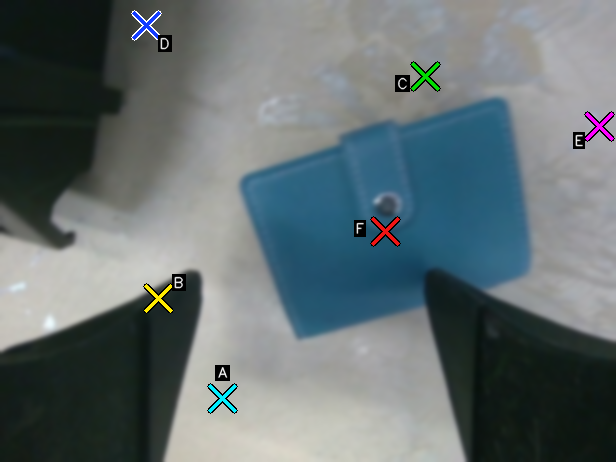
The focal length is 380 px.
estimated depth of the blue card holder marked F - 0.147 m
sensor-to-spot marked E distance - 0.158 m
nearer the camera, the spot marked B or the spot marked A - The spot marked B
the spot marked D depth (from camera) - 0.147 m
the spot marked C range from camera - 0.152 m
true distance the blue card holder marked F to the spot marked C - 0.065 m
